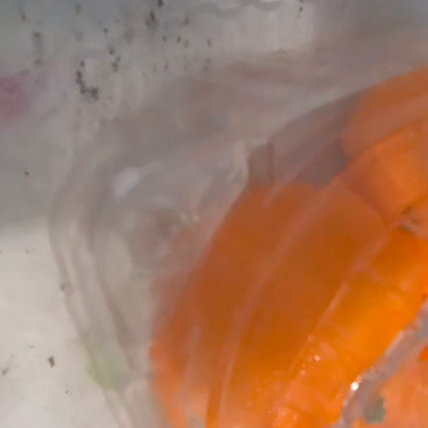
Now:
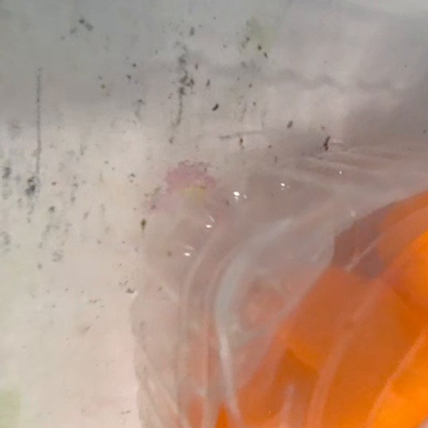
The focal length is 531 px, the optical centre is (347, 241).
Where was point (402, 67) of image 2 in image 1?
out of view
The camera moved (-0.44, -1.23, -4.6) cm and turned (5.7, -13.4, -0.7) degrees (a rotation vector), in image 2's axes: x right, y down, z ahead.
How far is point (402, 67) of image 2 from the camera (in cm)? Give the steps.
In image 1: out of view, so can't triangulate
Depth by eye: about 18.3 cm
